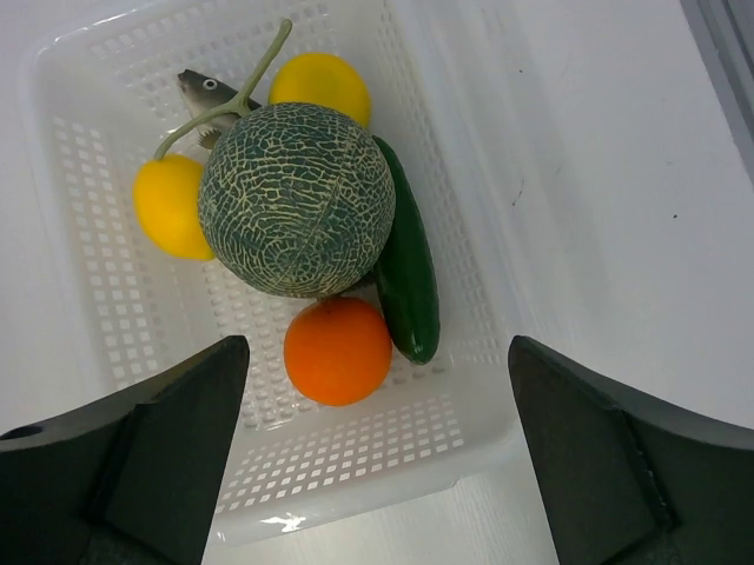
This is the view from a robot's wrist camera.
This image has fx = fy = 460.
[request] In pixel coordinates with the origin at the top-left and y increasing downward, which has the smaller y value: the netted melon or the orange located at 338,347? Return JSON.
[reply] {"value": "the netted melon"}
[request] If the gripper must avoid moving toward the netted melon, should it shift left or right in the camera image? Return JSON.
[reply] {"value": "right"}
